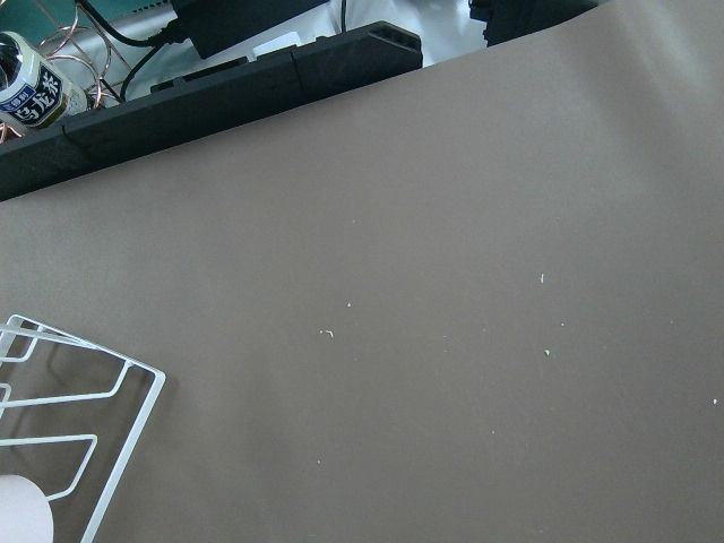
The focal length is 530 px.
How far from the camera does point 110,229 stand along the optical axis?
431 mm

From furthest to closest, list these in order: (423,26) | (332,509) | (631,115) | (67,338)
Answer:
(423,26) → (631,115) → (67,338) → (332,509)

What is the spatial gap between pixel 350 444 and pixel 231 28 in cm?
44.6

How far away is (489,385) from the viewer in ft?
1.246

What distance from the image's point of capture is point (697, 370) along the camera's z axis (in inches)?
14.68

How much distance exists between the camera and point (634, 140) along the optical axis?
0.421 m

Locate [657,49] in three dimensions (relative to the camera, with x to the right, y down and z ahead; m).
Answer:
(0.248, -0.190, 0.440)

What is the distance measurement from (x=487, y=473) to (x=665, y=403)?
135 millimetres

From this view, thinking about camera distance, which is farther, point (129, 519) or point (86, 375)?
point (86, 375)

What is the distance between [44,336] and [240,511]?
0.180 meters

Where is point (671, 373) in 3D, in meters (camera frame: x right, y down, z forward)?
(0.220, 0.071, 0.374)

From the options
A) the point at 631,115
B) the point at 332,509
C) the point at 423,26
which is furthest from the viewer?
the point at 423,26

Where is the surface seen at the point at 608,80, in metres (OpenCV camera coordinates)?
(0.204, -0.161, 0.436)

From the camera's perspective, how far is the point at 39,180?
44.0 cm

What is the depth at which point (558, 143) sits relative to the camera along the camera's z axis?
0.424 metres

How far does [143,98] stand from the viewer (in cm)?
39.9

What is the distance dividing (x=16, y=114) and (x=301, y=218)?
0.750ft

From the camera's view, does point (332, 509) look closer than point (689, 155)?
Yes

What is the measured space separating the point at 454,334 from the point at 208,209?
220 mm

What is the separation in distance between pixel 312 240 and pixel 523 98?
0.210 m

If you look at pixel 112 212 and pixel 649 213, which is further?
pixel 112 212

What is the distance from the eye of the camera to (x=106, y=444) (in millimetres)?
387

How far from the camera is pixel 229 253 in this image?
418mm
